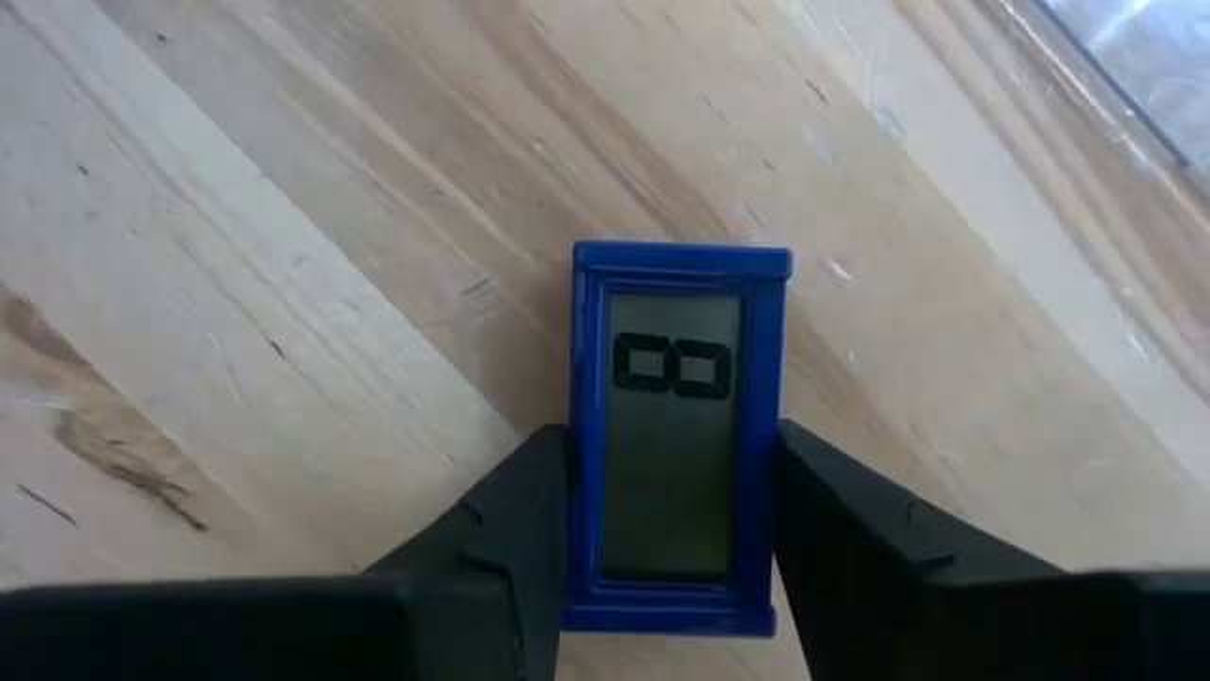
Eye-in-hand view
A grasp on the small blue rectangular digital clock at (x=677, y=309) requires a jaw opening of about 31 mm.
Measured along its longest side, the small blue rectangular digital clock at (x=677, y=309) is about 57 mm.
